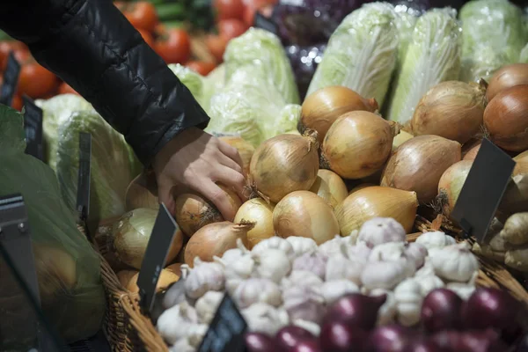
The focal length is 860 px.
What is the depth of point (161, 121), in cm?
102.6
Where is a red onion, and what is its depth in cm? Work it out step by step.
Pixel: (355, 311)
Edge pixels: (326, 315), (382, 304)
Size in pixels = sqrt((382 - 326)**2 + (315 - 304)**2) = 57 px
True size ~ 5.1 cm
Distance from the camera = focal length * true size / size in pixels = 860 * 5.1 / 57 = 76.9 cm
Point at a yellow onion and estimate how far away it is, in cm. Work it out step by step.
Pixel: (377, 208)
Edge pixels: (335, 213), (417, 202)
Size in pixels = sqrt((417 - 335)**2 + (213 - 202)**2) = 83 px
True size ~ 9.4 cm
Distance from the camera = focal length * true size / size in pixels = 860 * 9.4 / 83 = 97.4 cm
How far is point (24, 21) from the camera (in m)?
0.99
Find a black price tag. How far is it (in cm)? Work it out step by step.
Pixel: (156, 257)
Edge pixels: (143, 308), (166, 208)
Size in pixels = sqrt((166 - 143)**2 + (308 - 208)**2) = 103 px
True size ~ 10.3 cm
Distance from the camera = focal length * true size / size in pixels = 860 * 10.3 / 103 = 86.0 cm
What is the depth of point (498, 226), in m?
0.89
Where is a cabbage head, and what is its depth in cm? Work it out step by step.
Pixel: (103, 165)
Edge pixels: (79, 112), (112, 216)
Size in pixels = sqrt((112 - 79)**2 + (216 - 112)**2) = 109 px
True size ~ 15.1 cm
Distance from the camera = focal length * true size / size in pixels = 860 * 15.1 / 109 = 119.1 cm
